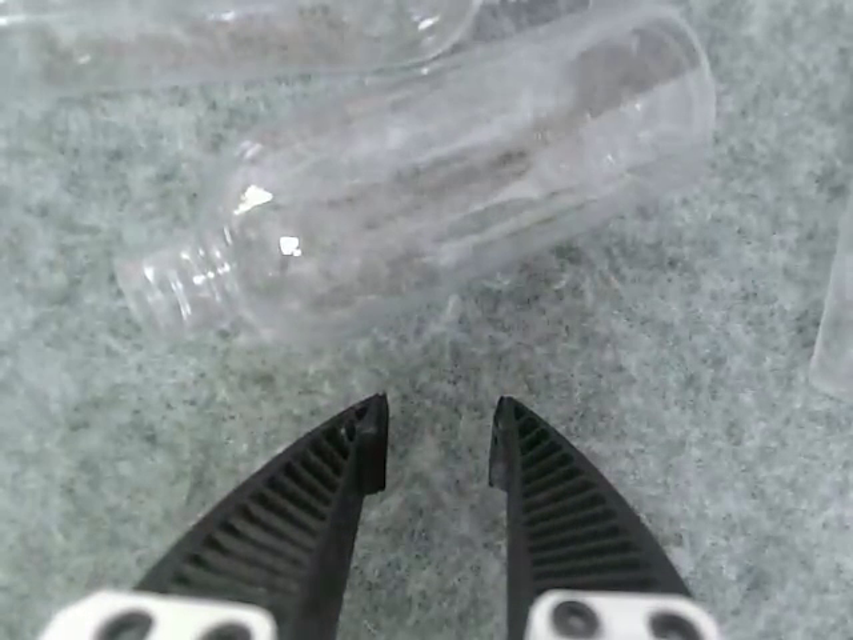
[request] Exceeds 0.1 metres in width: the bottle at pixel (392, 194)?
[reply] Nope
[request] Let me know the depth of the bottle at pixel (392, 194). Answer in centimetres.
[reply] 13.8
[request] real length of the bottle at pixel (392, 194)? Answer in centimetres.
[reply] 14.9
